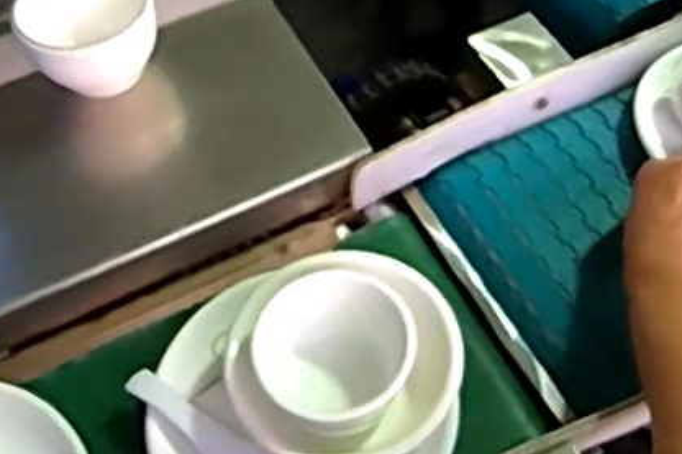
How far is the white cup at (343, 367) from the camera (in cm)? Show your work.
Edges: (379, 279), (285, 416)
Actual span ≈ 8.4 cm
Span in the image = √((379 − 285)² + (416 − 279)²) = 166 px
Focal length ≈ 950 px
Depth = focal length × actual span ÷ span in the image = 950 × 8.4 ÷ 166 = 48.1 cm
